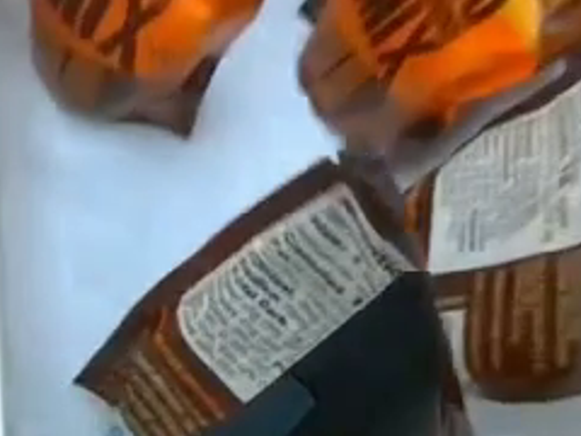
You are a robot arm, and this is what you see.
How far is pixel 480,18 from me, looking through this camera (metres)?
Estimated at 0.199 m.
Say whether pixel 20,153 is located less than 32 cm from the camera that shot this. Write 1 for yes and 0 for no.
1
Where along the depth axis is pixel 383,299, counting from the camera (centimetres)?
I'd say 9.3 cm.
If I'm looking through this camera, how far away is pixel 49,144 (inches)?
I'd say 9.2 in.
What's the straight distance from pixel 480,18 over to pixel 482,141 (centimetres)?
Around 3.3 cm.
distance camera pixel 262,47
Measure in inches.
Somewhere near 10.5 in.
